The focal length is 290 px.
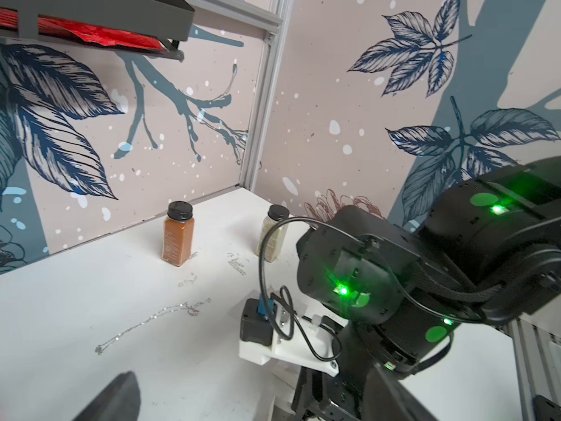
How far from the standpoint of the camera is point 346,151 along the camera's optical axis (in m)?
0.757

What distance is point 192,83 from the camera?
625 mm

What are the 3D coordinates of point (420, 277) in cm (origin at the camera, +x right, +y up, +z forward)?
(9.3, -4.3, 20.4)

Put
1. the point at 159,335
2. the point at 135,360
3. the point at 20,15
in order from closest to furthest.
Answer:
the point at 20,15
the point at 135,360
the point at 159,335

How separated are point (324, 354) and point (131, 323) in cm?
28.8

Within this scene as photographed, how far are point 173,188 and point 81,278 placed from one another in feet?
1.006

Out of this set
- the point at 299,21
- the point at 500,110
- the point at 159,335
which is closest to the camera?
the point at 159,335

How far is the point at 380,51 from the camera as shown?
2.161 ft

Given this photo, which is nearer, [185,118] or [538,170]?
[538,170]

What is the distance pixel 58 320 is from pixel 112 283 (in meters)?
0.089

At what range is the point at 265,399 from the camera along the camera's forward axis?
357 millimetres

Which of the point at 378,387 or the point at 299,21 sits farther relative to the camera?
the point at 299,21

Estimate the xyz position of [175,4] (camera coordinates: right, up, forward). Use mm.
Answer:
(-148, 267, 393)

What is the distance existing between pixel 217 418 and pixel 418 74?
0.683 m

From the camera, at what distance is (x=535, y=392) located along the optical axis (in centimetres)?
50.0

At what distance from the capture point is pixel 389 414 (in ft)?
0.271

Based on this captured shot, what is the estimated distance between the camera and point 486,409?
0.446m

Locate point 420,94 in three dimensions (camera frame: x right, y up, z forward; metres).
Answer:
(0.288, 0.226, 0.645)

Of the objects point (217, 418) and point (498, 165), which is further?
point (498, 165)

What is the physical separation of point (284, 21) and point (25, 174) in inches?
25.56

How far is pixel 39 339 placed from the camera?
0.330m

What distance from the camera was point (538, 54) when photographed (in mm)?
546

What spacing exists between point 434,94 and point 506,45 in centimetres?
12.1
